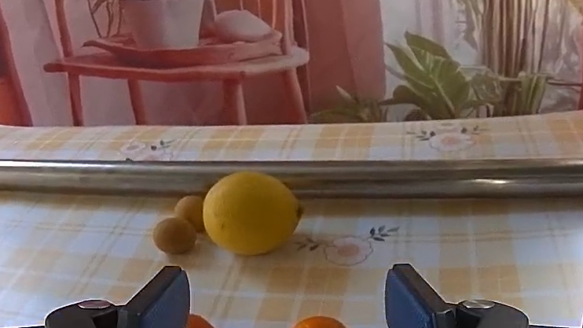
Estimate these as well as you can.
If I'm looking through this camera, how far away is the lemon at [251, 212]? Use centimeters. 36.9
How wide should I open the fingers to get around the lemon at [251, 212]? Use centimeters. 6.0
